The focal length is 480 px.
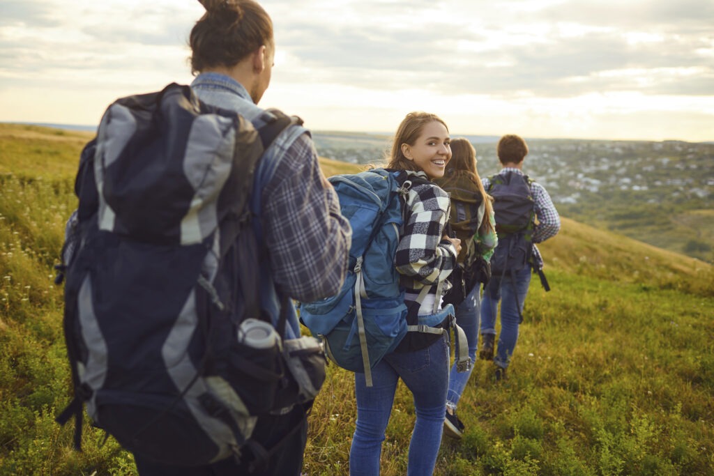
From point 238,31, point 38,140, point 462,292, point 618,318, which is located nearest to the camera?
point 238,31

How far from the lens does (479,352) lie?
6613 mm

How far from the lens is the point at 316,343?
1.85 metres

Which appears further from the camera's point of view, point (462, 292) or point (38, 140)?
point (38, 140)

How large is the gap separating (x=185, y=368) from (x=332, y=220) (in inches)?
28.8

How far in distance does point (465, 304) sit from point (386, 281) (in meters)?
1.76

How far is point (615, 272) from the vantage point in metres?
17.2

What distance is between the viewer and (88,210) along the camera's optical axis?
5.51 feet

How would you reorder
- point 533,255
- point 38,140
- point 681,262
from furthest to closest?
point 681,262 > point 38,140 > point 533,255

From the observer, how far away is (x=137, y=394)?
4.98 ft

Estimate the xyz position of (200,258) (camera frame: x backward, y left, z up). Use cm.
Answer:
(-151, 50, -7)

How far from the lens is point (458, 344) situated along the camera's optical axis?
347 centimetres

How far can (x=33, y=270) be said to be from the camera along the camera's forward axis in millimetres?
6520

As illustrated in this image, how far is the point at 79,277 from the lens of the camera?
5.14 ft

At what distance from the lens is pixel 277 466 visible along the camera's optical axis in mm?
1957

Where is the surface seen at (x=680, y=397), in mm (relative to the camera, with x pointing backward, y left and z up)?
(-5660, -3836, -1895)

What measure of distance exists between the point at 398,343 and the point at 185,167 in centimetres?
187

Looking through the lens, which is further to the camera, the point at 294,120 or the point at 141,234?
the point at 294,120

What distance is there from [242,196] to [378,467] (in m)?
2.31

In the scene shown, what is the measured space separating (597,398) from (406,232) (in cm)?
424

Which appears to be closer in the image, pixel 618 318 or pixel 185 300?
pixel 185 300

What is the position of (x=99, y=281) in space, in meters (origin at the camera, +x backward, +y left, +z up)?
(-1.53, 0.83, -0.14)

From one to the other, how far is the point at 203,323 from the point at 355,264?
1.47 meters
